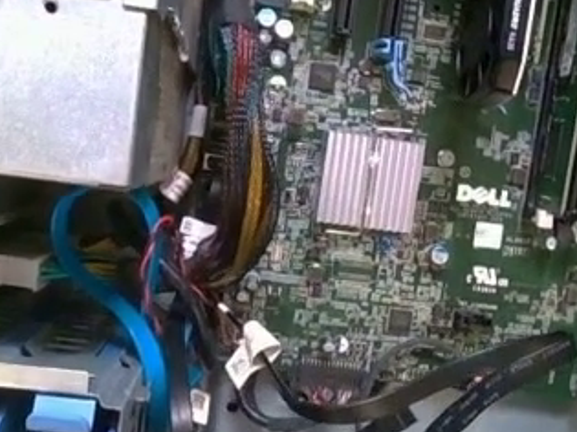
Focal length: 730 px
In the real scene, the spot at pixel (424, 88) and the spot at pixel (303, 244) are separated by 8.8 centimeters, point to point.
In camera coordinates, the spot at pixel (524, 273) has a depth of 33.9 centimeters.
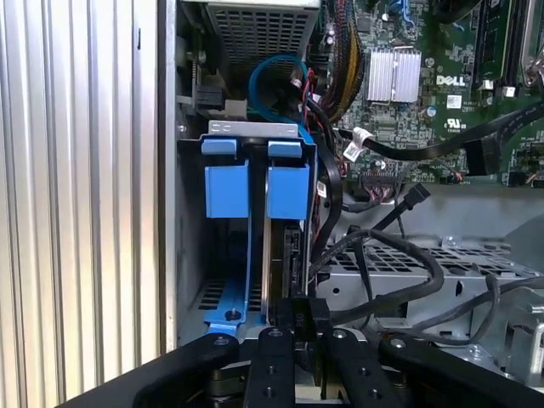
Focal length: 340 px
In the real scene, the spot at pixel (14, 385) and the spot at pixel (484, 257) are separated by 46.7 centimeters, point to point.
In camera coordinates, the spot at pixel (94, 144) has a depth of 31.2 centimeters.
